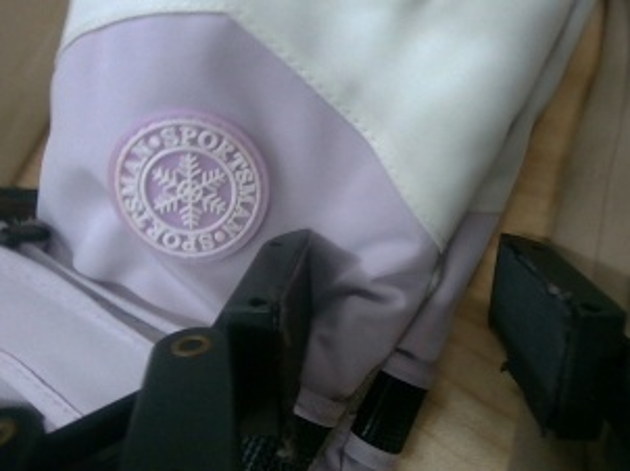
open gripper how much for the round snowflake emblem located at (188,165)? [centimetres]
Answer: ~3.3 cm.
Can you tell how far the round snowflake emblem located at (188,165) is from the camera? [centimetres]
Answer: ~9.7 cm.
